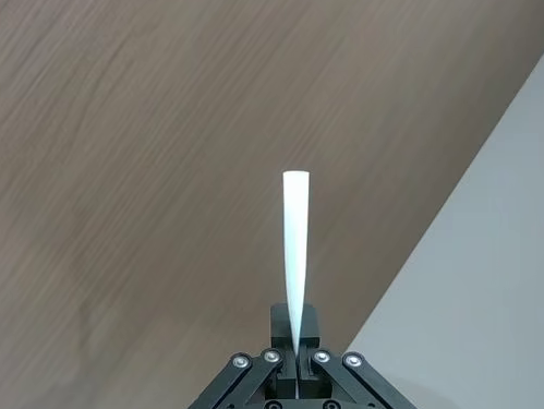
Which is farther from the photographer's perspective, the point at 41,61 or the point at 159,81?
the point at 159,81

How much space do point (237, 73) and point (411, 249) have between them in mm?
505

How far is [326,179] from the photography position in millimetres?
464

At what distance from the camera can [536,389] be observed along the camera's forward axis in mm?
518

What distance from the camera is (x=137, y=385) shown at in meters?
0.415

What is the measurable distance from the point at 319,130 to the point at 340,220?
0.468ft

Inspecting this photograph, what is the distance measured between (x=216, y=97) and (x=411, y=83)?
0.867 ft

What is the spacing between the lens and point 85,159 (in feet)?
0.899

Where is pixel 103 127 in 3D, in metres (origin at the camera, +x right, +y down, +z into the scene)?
(-0.106, -0.049, 0.272)

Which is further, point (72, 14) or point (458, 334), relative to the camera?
point (458, 334)

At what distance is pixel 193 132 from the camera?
0.322m

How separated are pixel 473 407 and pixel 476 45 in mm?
471

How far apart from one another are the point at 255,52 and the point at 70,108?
5.59 inches

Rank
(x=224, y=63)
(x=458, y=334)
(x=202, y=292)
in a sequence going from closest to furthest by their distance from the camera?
1. (x=224, y=63)
2. (x=202, y=292)
3. (x=458, y=334)

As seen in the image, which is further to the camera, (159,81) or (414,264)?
(414,264)

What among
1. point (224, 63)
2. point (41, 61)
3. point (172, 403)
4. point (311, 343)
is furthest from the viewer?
point (172, 403)

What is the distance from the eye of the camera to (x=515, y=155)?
629mm

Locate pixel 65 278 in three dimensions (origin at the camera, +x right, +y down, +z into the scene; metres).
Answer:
(-0.146, 0.053, 0.303)

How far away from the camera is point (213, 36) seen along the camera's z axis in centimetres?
29.7

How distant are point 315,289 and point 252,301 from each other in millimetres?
113

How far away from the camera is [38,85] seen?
9.29 inches

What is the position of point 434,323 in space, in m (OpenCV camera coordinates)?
(0.238, 0.174, 0.617)

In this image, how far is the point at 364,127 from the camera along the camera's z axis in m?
0.466
